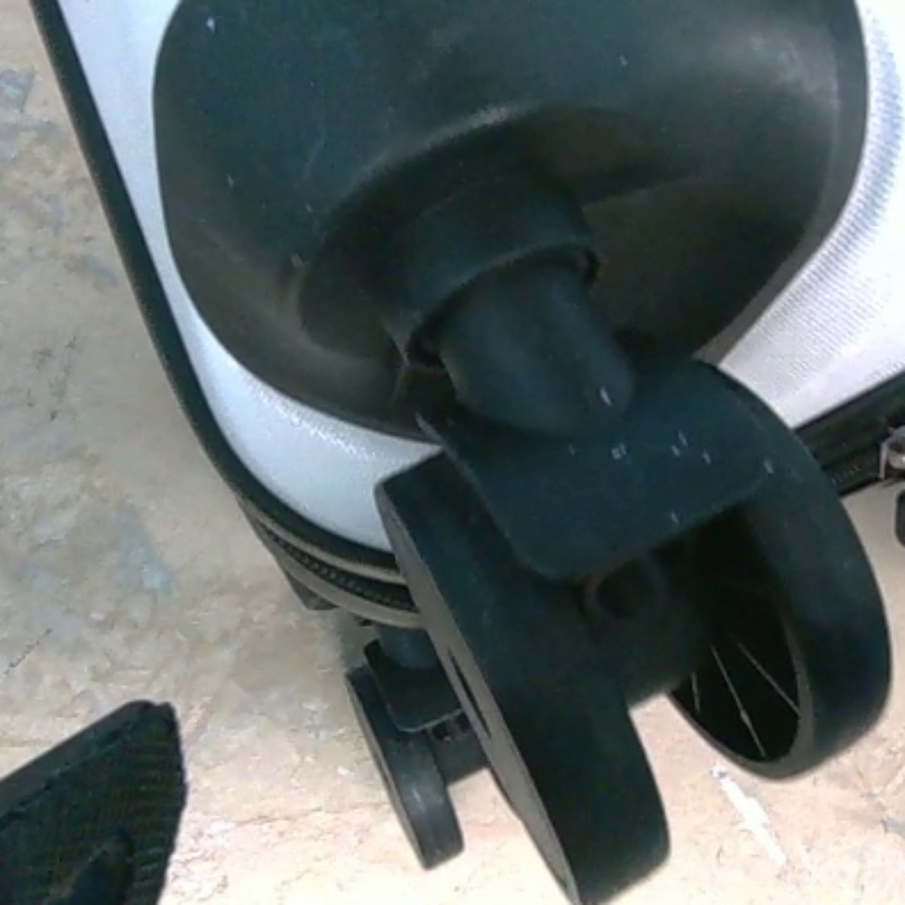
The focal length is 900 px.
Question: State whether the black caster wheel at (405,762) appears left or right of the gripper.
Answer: left

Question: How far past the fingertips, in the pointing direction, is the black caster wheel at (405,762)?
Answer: approximately 0.092 m

